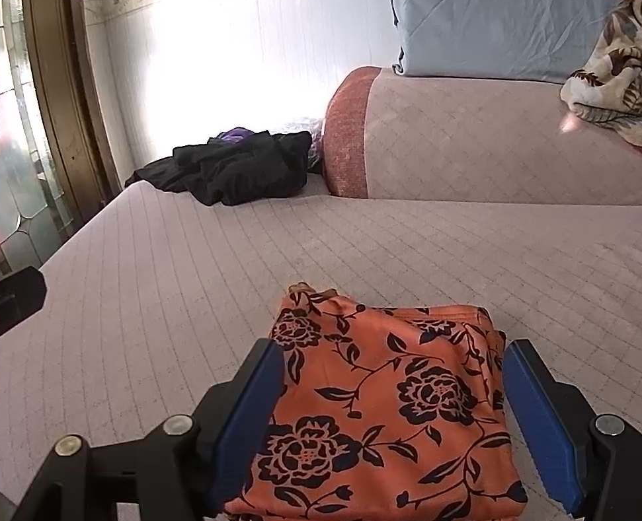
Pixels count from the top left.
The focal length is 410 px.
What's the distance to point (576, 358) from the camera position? 0.384 m
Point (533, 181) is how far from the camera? 0.686 m
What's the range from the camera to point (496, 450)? 0.284 m
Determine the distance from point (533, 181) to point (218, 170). 0.625 m
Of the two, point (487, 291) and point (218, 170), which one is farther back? point (218, 170)
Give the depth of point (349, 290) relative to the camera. 0.547 m
